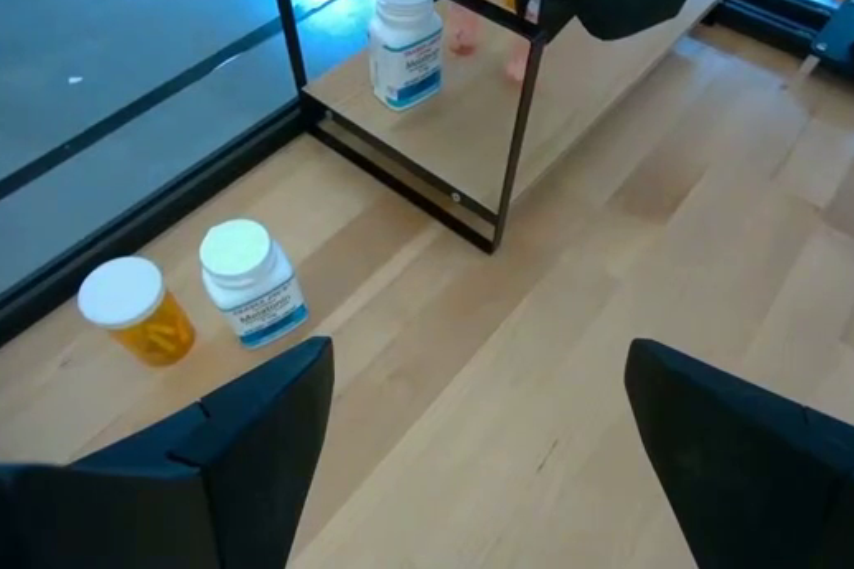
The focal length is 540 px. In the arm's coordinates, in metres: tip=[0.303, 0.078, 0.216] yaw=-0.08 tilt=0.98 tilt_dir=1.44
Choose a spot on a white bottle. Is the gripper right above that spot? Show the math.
White bottle: at (249, 281)
Where the gripper would land: (423, 552)
Offset right in the image ≈ -0.103 m
Offset up in the image ≈ 0.124 m
Image right, in the arm's axes = (cos(yaw), sin(yaw)) = (cos(-0.08), sin(-0.08)) = (0.997, -0.080)
Image up, in the arm's axes = (-sin(yaw), cos(yaw)) = (0.080, 0.997)
Move = offset right * image right + offset up * image up = -0.103 * (0.997, -0.080) + 0.124 * (0.080, 0.997) = (-0.093, 0.132) m
Goal = tip + move = (0.303, 0.078) + (-0.093, 0.132) = (0.210, 0.210) m
Distance to move = sqrt((-0.093)^2 + 0.132^2) = 0.161 m
Lined up (within 0.02 m)? 0.161 >= 0.02, so no
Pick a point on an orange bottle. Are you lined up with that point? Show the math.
Orange bottle: at (139, 310)
Where the gripper would land: (423, 552)
Offset right in the image ≈ -0.162 m
Offset up in the image ≈ 0.108 m
Image right, in the arm's axes = (cos(yaw), sin(yaw)) = (cos(-0.08), sin(-0.08)) = (0.997, -0.080)
Image up, in the arm's axes = (-sin(yaw), cos(yaw)) = (0.080, 0.997)
Move = offset right * image right + offset up * image up = -0.162 * (0.997, -0.080) + 0.108 * (0.080, 0.997) = (-0.153, 0.121) m
Goal = tip + move = (0.303, 0.078) + (-0.153, 0.121) = (0.150, 0.199) m
Distance to move = sqrt((-0.153)^2 + 0.121^2) = 0.195 m
Lined up (within 0.02 m)? 0.195 >= 0.02, so no
